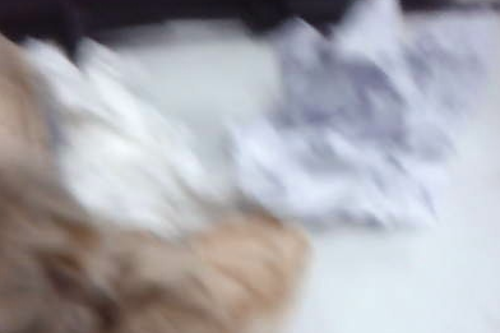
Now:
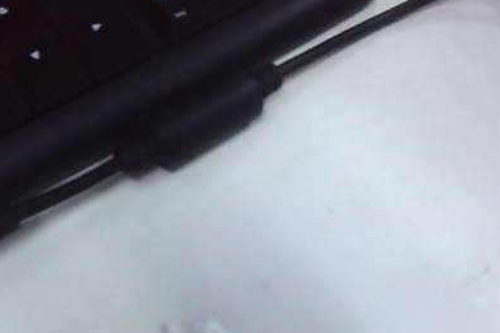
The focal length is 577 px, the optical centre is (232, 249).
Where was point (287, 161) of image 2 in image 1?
hidden
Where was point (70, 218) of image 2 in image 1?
[203, 46]
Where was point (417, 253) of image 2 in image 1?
[453, 149]
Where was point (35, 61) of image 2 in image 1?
out of view
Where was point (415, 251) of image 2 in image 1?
[451, 148]
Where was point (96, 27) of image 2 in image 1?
out of view
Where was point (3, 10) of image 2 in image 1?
out of view
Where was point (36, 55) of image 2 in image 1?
out of view
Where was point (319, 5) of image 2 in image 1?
out of view
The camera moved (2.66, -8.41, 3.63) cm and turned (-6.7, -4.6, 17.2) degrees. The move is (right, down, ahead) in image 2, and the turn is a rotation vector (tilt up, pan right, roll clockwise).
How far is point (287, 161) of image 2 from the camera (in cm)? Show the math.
Match in image 1: hidden, so can't triangulate
Estimated depth ≈ 17.3 cm
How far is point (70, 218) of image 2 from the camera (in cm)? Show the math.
Match in image 1: (203, 46)
Lens distortion: small
Corrected for the turn = (203, 46) rotated by (6.7, 4.6, -17.2) degrees = (177, -19)
Disparity in y = -19 - 218 = -237 px
Pixels from centre = -19 - 249 = -268 px
Depth = (focal length · move down - pixels from centre · move ahead) / disparity = (577 · (-8.41) - (-268) · 3.63) / (-237) = (-4852.57 - (-972.84)) / (-237) = -3879.73 / (-237) = 16.4 cm
